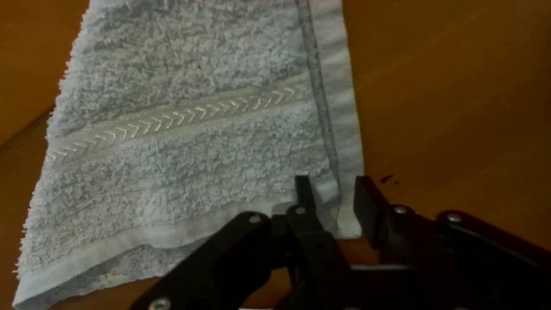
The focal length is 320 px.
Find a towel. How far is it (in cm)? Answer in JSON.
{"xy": [181, 77], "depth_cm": 15.0}
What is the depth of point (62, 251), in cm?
18.2
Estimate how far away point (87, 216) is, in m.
0.177
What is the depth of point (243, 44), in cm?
14.6
